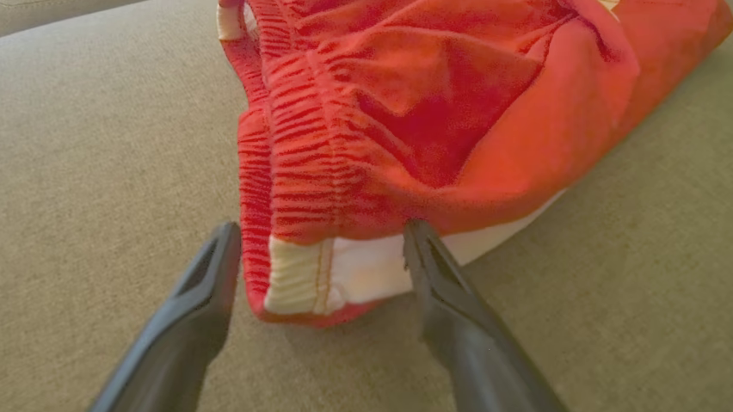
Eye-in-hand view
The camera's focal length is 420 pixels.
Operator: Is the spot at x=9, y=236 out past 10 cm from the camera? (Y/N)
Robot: Y
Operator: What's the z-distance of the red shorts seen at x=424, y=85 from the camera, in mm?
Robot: The red shorts seen at x=424, y=85 sits about 132 mm away.
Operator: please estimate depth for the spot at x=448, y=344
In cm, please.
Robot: Somewhere near 8.0 cm.
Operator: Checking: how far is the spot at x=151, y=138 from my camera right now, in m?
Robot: Maybe 0.181 m.
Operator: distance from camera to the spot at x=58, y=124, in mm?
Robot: Its depth is about 186 mm.
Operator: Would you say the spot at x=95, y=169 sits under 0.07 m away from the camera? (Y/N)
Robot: N
